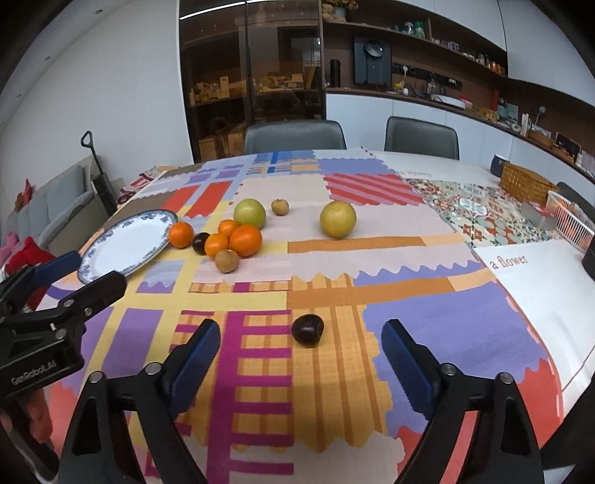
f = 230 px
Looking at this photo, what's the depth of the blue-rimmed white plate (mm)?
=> 316
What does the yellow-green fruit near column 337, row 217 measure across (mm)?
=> 47
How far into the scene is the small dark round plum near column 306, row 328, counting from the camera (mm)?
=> 179
